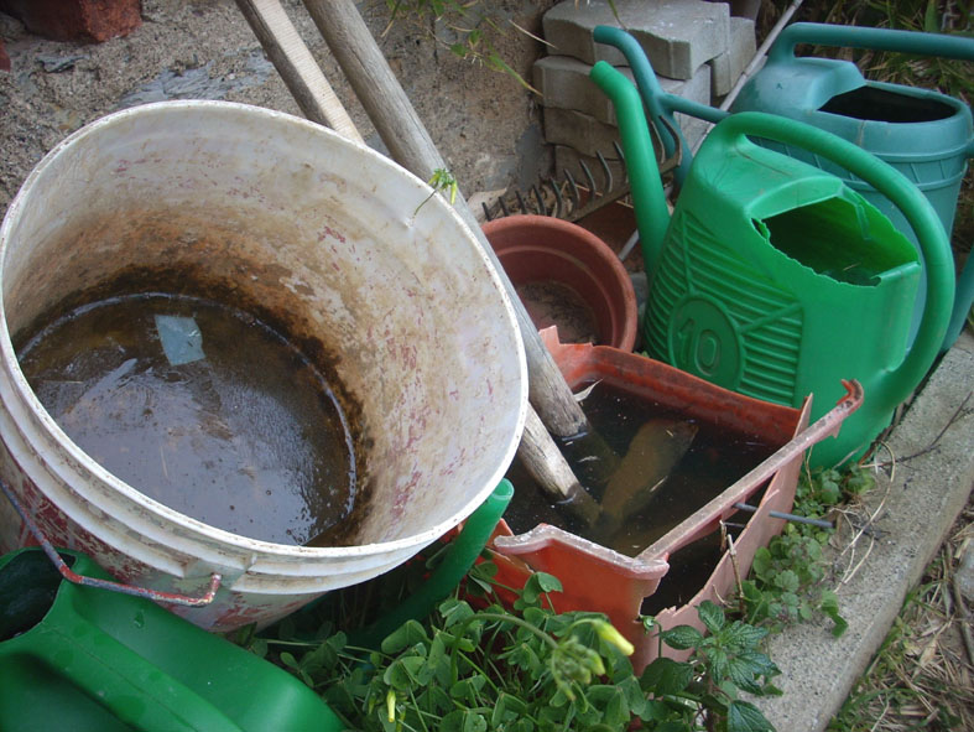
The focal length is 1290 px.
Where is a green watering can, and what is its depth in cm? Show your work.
Position in the image: (784, 270)
Edges: (594, 81), (913, 385)
Apparent size = sqrt((913 - 594)^2 + (385 - 81)^2) = 441 px
True size: about 43.2 cm
Depth = focal length * true size / apparent size = 1290 * 43.2 / 441 = 126.4 cm
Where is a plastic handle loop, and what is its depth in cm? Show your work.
Position in the image: (899, 198)
Edges: (760, 112), (946, 330)
Apparent size = sqrt((946 - 760)^2 + (330 - 112)^2) = 287 px
True size: about 26.0 cm
Depth = focal length * true size / apparent size = 1290 * 26.0 / 287 = 116.9 cm
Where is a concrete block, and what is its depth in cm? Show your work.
Position in the image: (592, 99)
Edges: (534, 83), (709, 93)
Apparent size = sqrt((709 - 534)^2 + (93 - 83)^2) = 175 px
True size: about 22.4 cm
Depth = focal length * true size / apparent size = 1290 * 22.4 / 175 = 165.1 cm
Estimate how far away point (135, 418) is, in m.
1.089
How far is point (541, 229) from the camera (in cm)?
145.8
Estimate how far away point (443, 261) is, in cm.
104.5
